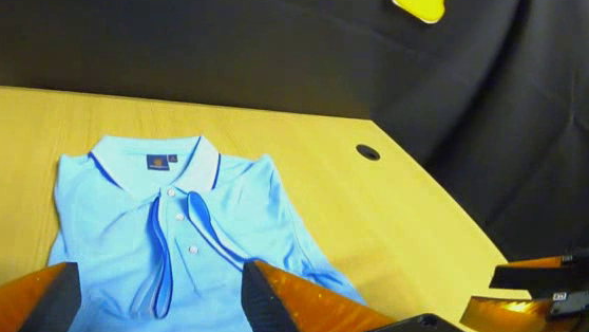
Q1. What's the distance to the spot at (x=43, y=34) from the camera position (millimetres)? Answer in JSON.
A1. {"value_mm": 311}

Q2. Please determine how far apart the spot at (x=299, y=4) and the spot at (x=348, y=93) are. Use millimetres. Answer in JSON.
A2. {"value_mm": 250}

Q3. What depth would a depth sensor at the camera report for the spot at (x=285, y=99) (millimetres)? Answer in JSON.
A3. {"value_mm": 598}

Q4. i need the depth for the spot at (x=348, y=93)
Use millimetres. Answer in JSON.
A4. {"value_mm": 652}

